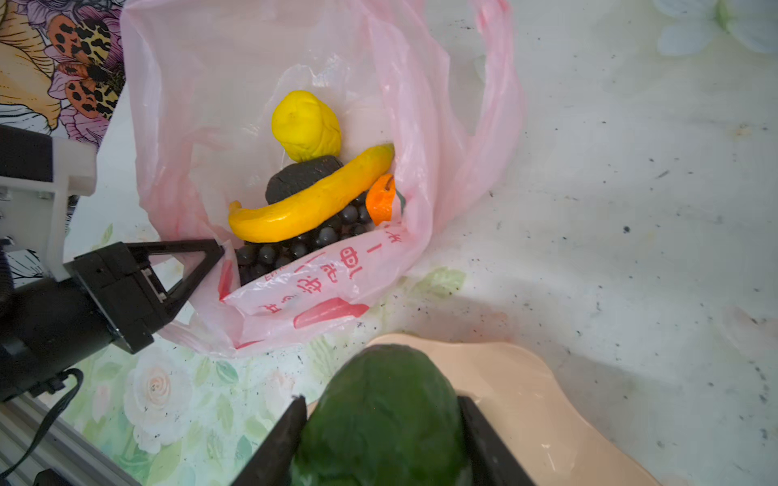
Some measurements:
Input: If the screen darkens row by row starting at the bottom, which of the tangerine at (379, 197) or the lemon at (305, 124) goes dark first?
Output: the tangerine
Input: Rotating the picture 90 degrees counterclockwise, which would sit farther right, the tangerine at (379, 197) or the lemon at (305, 124)?
Output: the tangerine
